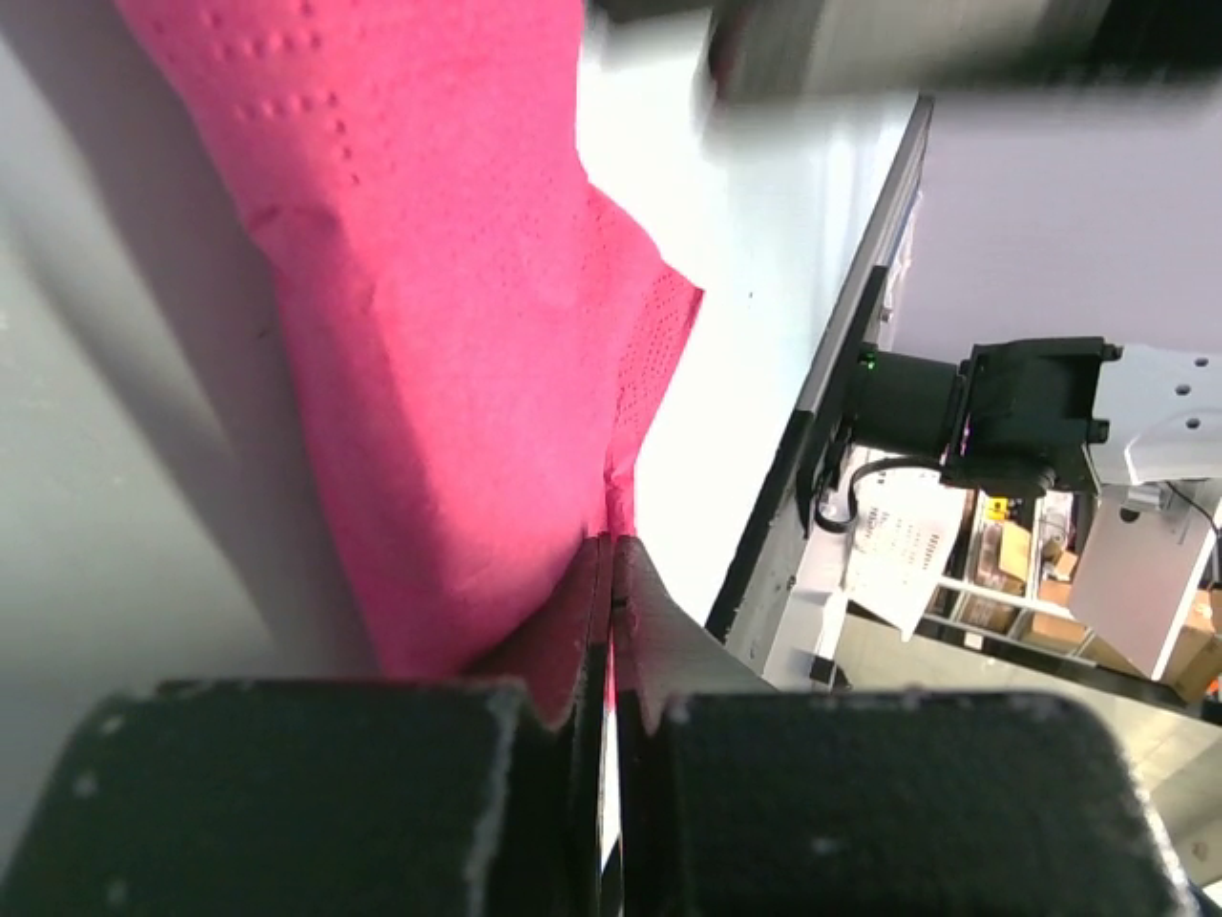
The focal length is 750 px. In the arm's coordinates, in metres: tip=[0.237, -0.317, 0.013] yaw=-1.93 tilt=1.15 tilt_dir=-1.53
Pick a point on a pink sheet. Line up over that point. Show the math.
Pink sheet: pixel (461, 344)
Spot straight below the gripper: (559, 539)
Offset right in the image ≈ -0.051 m
Offset up in the image ≈ 0.063 m
Image right, in the arm's axes = (cos(yaw), sin(yaw)) = (cos(-1.93), sin(-1.93)) = (-0.352, -0.936)
Image up, in the arm's axes = (-sin(yaw), cos(yaw)) = (0.936, -0.352)
Move = offset right × image right + offset up × image up = -0.051 × (-0.352, -0.936) + 0.063 × (0.936, -0.352) = (0.077, 0.026) m
Target = tip + move = (0.237, -0.317) + (0.077, 0.026) = (0.314, -0.291) m
Length of the move = √(0.077² + 0.026²) = 0.081 m
Lined up before the move (within 0.02 m)? 0.081 ≥ 0.02, so no
